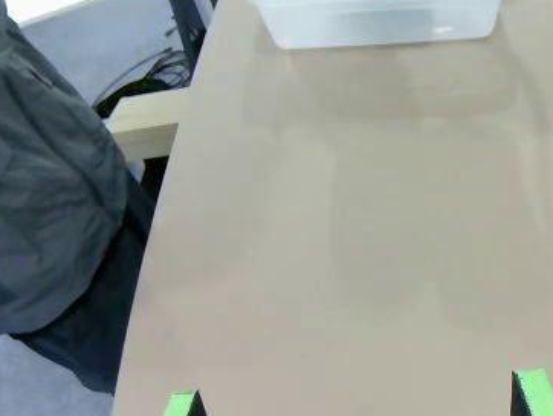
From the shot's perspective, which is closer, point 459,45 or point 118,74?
point 459,45

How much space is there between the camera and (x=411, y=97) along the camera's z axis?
63.7cm

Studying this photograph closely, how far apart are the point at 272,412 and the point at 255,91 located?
406mm

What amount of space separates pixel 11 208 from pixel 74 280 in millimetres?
144

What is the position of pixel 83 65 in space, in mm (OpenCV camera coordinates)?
(-951, -693, 2542)

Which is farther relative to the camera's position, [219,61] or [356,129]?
[219,61]

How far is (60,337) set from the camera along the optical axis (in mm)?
736

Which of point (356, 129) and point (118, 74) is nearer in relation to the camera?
point (356, 129)

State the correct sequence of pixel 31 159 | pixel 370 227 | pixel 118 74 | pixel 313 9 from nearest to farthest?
1. pixel 370 227
2. pixel 31 159
3. pixel 313 9
4. pixel 118 74

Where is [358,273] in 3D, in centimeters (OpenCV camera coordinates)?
(7.8, 6.2, 52.6)

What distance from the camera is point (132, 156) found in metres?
1.833

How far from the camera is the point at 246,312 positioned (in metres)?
0.531

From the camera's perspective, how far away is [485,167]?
55.7 cm

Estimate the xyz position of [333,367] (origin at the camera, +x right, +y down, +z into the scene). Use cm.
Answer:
(4.9, 14.2, 47.9)

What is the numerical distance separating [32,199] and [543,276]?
1.811ft

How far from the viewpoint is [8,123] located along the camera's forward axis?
1.834 feet

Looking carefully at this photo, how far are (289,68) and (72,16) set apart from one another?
261.0cm

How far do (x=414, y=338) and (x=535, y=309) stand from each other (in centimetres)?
11.5

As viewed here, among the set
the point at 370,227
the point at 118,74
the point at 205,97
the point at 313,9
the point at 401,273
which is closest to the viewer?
the point at 401,273

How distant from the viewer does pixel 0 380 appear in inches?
67.07

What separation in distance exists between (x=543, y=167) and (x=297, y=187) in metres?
0.267

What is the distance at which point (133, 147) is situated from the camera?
5.908ft

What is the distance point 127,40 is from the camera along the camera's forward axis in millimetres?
2552
